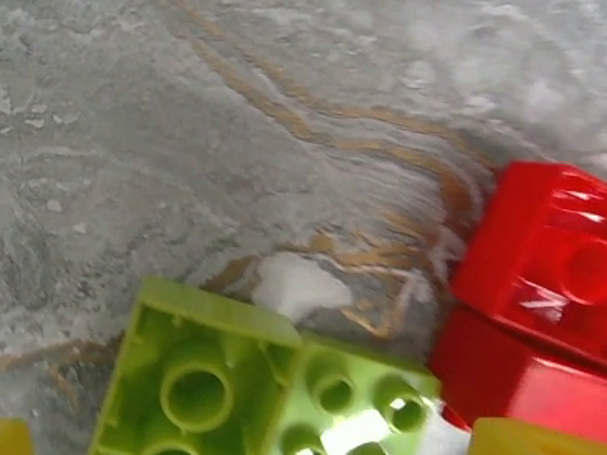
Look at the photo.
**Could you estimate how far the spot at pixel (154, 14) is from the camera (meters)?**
Around 0.117 meters.

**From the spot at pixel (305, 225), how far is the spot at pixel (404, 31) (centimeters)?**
Around 4.6 centimeters.

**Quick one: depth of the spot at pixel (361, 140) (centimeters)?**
Around 12.9 centimeters.

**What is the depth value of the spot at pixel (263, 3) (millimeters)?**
Around 121 millimeters.

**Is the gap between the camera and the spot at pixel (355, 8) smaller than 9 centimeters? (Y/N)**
N.

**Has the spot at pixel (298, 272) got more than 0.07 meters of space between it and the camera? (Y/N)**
Y.

